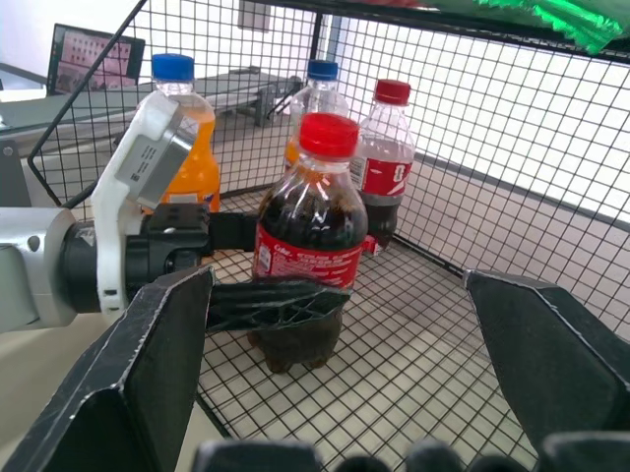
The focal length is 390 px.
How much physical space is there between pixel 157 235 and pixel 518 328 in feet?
0.531

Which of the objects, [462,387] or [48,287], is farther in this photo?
[462,387]

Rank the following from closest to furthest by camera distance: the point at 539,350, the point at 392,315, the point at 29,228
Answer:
the point at 539,350 → the point at 29,228 → the point at 392,315

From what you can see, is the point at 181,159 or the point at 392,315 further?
the point at 392,315

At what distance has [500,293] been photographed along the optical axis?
0.283 feet

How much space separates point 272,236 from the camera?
0.693 ft

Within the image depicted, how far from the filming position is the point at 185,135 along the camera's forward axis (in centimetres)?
17.1

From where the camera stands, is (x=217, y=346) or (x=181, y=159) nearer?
(x=181, y=159)

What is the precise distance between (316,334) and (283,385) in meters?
0.043

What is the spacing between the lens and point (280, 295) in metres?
0.187

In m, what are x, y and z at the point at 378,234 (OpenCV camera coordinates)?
(0.064, -0.002, 0.371)

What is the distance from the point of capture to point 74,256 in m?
0.182

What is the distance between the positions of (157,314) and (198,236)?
13.1 cm

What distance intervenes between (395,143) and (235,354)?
0.213 m

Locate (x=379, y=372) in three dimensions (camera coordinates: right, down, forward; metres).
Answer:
(0.047, 0.093, 0.265)

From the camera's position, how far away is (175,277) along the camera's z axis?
0.278 ft

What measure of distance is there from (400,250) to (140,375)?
36.1 cm

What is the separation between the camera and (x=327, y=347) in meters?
0.244

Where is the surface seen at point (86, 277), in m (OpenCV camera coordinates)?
(-0.106, 0.020, 0.183)

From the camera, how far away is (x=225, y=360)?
25.5cm

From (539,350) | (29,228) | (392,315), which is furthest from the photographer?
(392,315)

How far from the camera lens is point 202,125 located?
0.292m

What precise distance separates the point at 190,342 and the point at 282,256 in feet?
0.420
